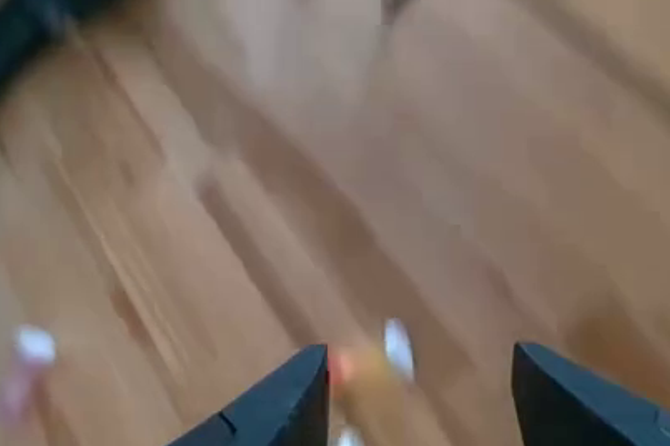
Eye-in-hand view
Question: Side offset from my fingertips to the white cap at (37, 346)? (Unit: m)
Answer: left: 0.278 m

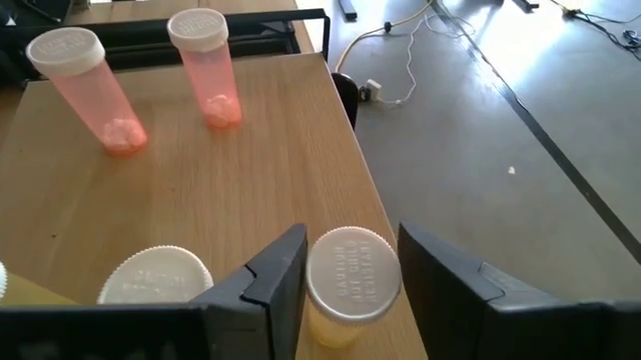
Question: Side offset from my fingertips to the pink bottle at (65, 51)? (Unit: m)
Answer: left: 0.120 m

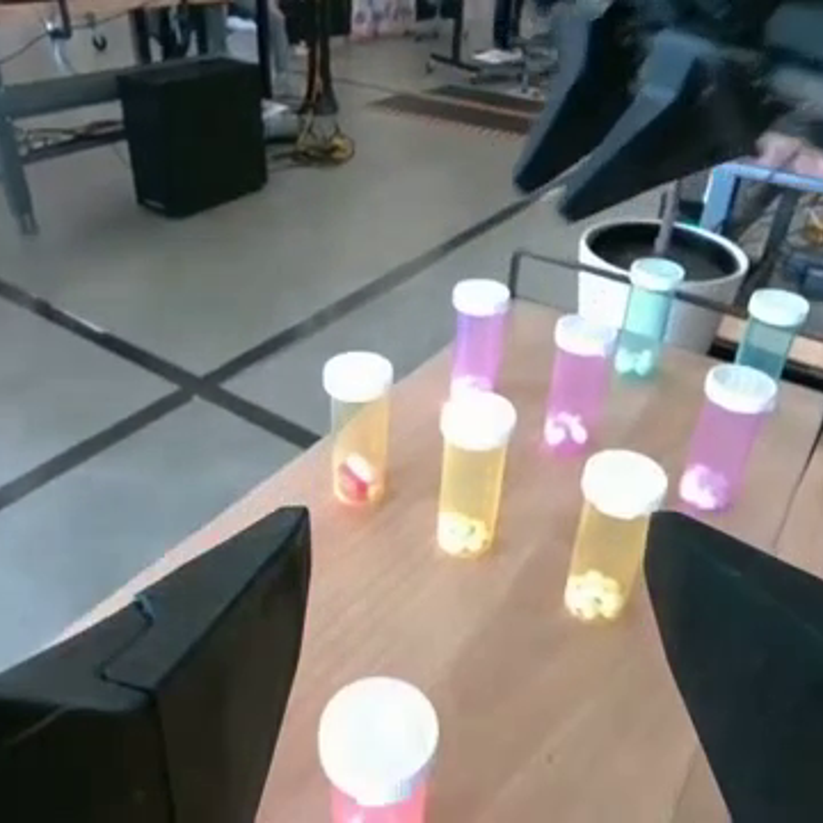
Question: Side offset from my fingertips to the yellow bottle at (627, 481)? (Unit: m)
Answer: right: 0.055 m

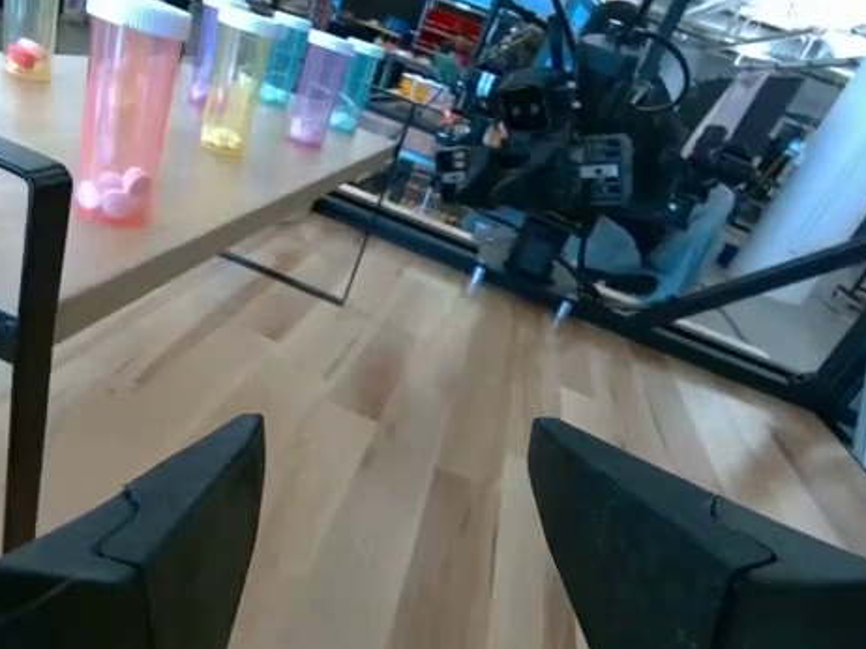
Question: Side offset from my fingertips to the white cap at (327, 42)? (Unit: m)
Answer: left: 0.026 m

